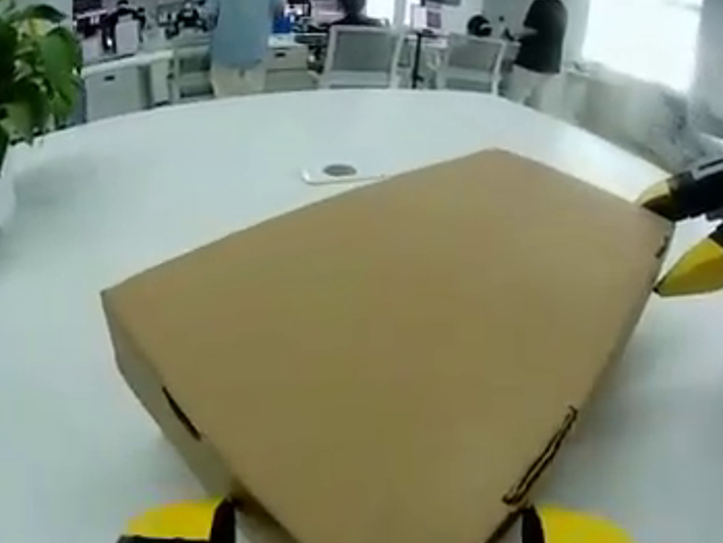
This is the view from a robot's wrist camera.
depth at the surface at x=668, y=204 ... 25.1 cm
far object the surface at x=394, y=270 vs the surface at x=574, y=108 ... The surface at x=574, y=108
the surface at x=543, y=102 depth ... 325.4 cm
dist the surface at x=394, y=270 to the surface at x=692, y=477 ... 21.3 cm
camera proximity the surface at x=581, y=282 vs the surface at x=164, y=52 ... The surface at x=581, y=282
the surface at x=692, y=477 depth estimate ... 17.7 cm
